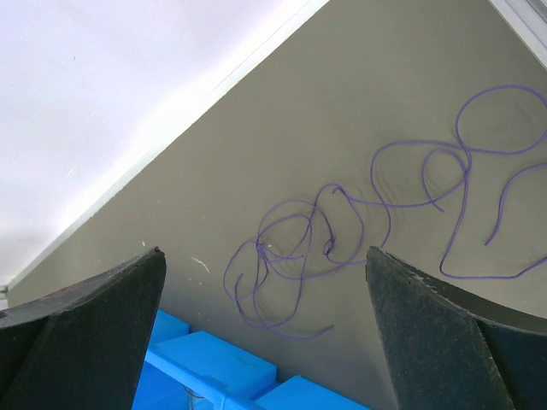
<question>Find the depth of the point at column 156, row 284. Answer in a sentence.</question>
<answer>The depth at the point at column 156, row 284 is 136 mm.</answer>
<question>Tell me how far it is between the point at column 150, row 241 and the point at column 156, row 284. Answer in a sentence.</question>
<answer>From the point at column 150, row 241 to the point at column 156, row 284 it is 436 mm.</answer>
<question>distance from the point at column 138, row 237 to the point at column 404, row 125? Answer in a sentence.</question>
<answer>Going straight from the point at column 138, row 237 to the point at column 404, row 125 covers 443 mm.</answer>
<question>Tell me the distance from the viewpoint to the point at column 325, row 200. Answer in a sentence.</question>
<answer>The point at column 325, row 200 appears at a camera distance of 381 mm.</answer>
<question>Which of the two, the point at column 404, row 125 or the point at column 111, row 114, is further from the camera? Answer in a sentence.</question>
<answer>Of the point at column 404, row 125 and the point at column 111, row 114, the camera is farther from the point at column 111, row 114.</answer>
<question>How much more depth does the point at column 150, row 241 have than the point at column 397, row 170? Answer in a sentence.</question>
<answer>How much farther the point at column 150, row 241 is than the point at column 397, row 170 from the camera: 205 mm.</answer>
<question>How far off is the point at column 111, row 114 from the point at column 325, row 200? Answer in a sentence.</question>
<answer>Measured point to point, the point at column 325, row 200 and the point at column 111, row 114 are 338 mm apart.</answer>
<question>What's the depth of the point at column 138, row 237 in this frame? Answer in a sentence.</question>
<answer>The distance from the camera to the point at column 138, row 237 comes out to 562 mm.</answer>
